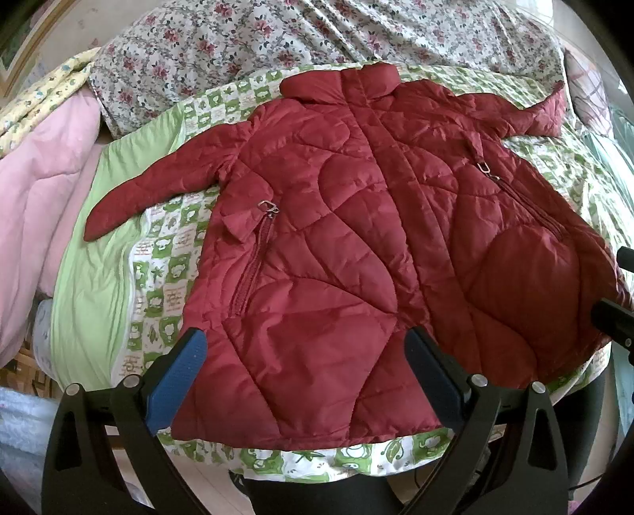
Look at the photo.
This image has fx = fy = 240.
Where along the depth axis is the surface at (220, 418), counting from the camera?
Close to 15.0 cm.
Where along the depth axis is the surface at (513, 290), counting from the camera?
Close to 16.6 cm.
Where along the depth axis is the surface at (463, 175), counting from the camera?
Close to 25.9 cm.
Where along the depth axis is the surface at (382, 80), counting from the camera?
Close to 39.2 cm.
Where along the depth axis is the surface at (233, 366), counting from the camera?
Close to 17.6 cm.
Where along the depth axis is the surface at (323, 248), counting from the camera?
Close to 25.3 cm.
